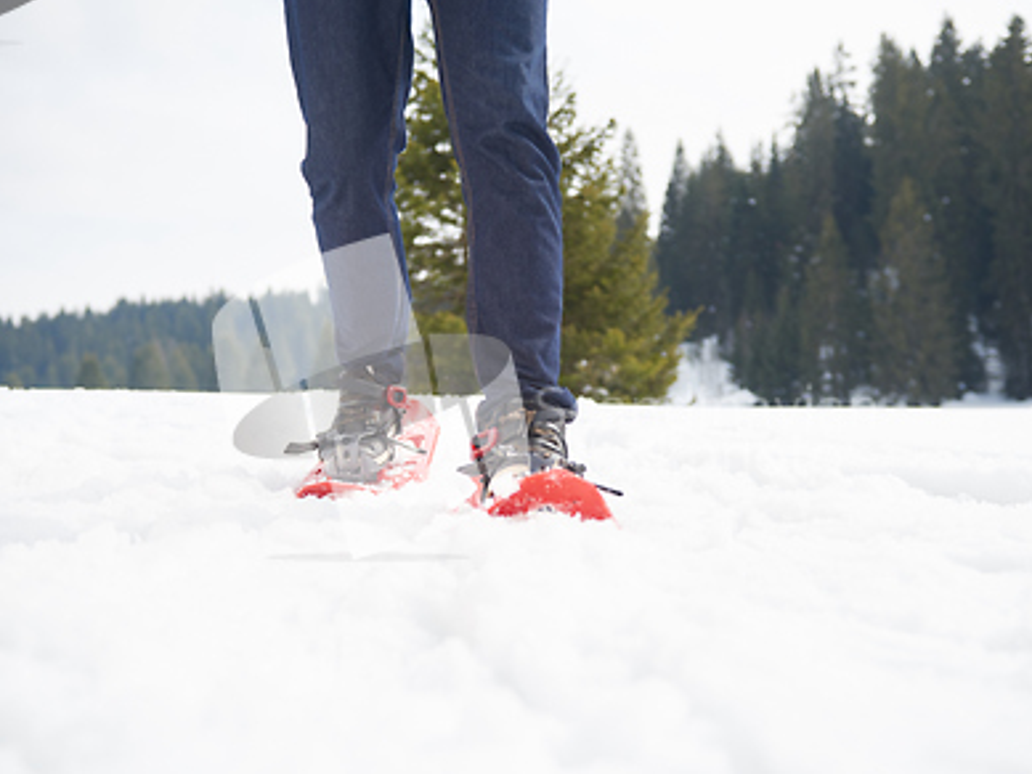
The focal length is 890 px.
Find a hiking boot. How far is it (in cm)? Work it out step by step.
Location: (362, 428)
Endpoints: (346, 481), (378, 383)
Span in the image = √((378 − 346)² + (481 − 383)²) = 103 px
Actual span ≈ 17.0 cm
Depth = focal length × actual span ÷ span in the image = 890 × 17.0 ÷ 103 = 146.9 cm
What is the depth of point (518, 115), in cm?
137.4
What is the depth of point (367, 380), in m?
1.51
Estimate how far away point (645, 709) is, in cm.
69.7
